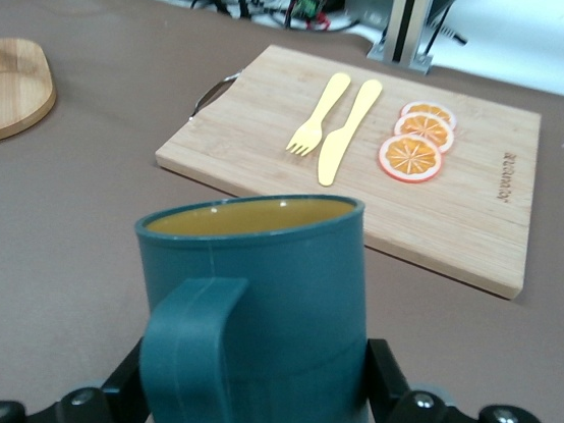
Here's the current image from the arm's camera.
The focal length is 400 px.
### Work out how far pixel column 246, row 202 is from the camera's viewpoint. Give it in m. Digits only.
0.169

### Quick one: depth of the cup @ column 265, row 303 (m)? Digits only.
0.109

### Report the point-to-point distance between pixel column 434, row 76 and pixel column 244, row 98. Give it in m. Digits only.
0.244

